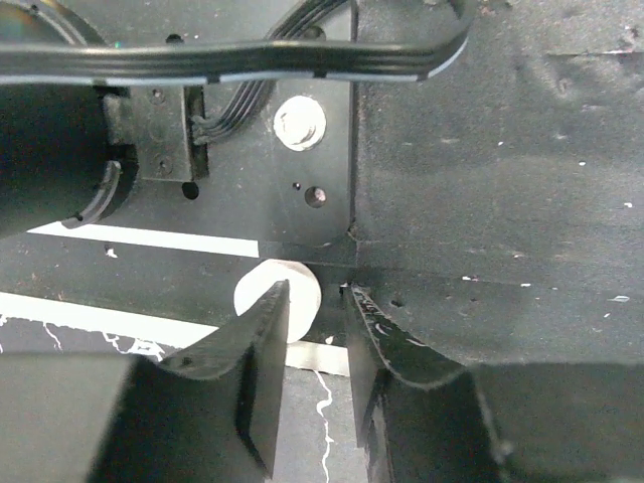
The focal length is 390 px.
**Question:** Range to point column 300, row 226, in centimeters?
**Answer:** Point column 300, row 226 sits about 11.6 centimeters away.

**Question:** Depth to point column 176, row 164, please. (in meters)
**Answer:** Close to 0.115 meters.

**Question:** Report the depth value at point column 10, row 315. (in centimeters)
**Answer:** I'd say 18.6 centimeters.

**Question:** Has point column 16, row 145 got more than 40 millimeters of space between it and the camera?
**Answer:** yes

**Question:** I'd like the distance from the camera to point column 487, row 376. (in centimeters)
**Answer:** About 3.3 centimeters from the camera.

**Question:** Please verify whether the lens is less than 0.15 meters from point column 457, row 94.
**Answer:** yes

